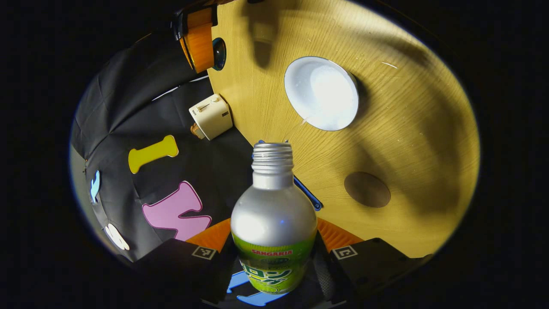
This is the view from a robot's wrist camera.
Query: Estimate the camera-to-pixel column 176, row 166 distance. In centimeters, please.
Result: Roughly 49.4 centimetres.
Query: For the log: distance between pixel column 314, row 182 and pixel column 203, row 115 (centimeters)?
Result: approx 51.7 centimetres
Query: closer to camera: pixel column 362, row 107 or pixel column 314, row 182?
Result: Pixel column 362, row 107 is closest.
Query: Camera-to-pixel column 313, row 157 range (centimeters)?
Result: About 32.6 centimetres.
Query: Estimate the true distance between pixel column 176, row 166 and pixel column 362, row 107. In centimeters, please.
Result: They're about 66.2 centimetres apart.
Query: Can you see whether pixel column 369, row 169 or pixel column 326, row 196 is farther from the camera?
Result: Pixel column 326, row 196.
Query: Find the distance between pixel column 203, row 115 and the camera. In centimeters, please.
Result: The camera is 49.2 centimetres from pixel column 203, row 115.
